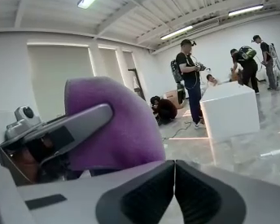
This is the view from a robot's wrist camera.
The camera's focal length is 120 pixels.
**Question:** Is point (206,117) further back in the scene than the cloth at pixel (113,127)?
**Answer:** Yes

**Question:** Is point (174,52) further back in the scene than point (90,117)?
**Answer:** Yes

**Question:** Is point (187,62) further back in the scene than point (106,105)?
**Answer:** Yes

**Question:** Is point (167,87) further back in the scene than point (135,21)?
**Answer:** Yes

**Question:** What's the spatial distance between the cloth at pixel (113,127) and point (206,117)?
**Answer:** 166 cm

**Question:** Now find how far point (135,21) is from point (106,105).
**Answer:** 382 cm

